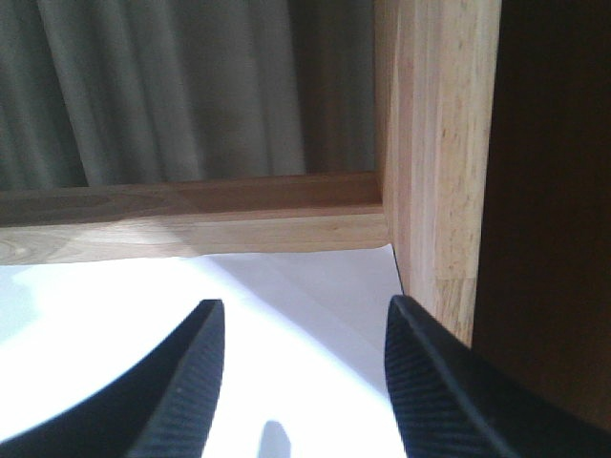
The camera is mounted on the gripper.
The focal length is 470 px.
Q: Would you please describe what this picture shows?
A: Two dark gripper fingers reach over a white surface bordered by a wooden rail and a wooden post, with grey curtain-like material behind.
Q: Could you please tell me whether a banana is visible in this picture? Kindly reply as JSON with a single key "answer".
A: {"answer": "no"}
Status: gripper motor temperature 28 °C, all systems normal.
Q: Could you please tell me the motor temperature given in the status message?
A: It is 28 °C.
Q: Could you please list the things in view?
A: Two dark gripper fingers, a white surface, a wooden rail, a wooden post and grey curtain-like material.
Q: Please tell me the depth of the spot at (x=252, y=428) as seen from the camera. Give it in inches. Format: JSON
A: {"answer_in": 8.5}
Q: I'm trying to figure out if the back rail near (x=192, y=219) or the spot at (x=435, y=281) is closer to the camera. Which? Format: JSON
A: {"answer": "spot at (x=435, y=281)"}
